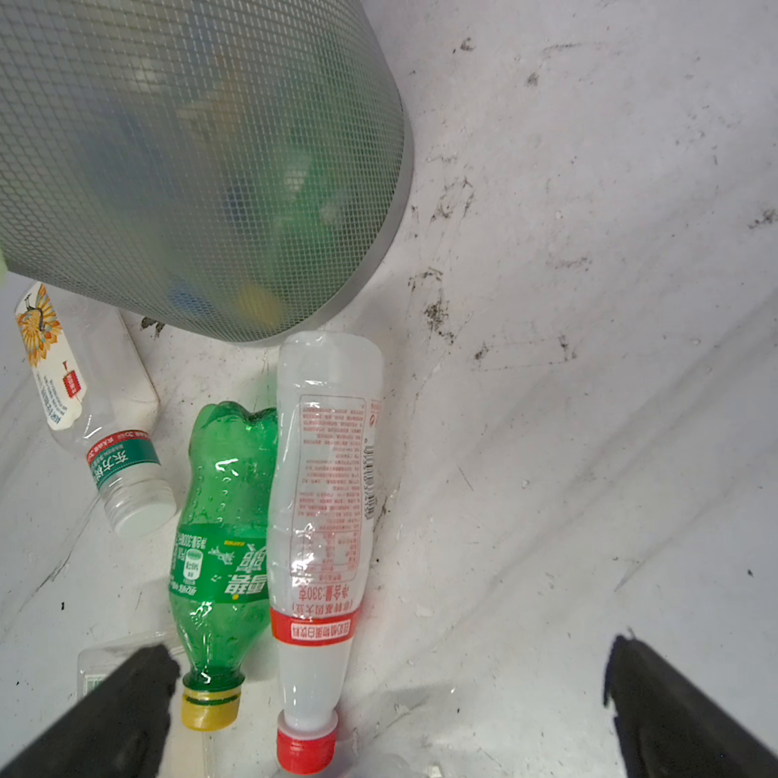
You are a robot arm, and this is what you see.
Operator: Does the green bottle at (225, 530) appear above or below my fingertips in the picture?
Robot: Above.
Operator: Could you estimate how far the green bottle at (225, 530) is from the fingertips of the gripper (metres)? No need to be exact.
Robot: Roughly 0.17 m.
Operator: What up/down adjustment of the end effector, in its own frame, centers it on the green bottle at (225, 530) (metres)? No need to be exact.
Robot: 0.08 m down.
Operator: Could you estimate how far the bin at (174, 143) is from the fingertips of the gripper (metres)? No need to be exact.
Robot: Roughly 0.18 m.
